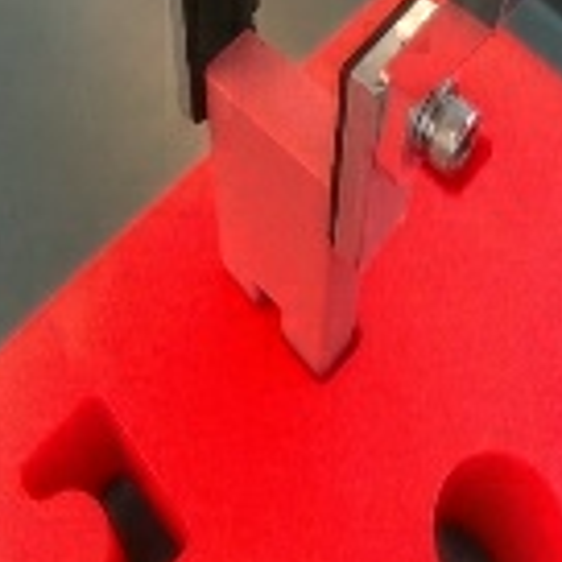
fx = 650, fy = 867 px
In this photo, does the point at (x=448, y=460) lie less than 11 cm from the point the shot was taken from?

No

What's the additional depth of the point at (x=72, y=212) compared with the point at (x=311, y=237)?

Depth difference is 11.3 cm.

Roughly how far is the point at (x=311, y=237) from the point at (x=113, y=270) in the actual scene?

Roughly 7.3 cm.

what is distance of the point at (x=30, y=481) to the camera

Depth: 16.8 cm.

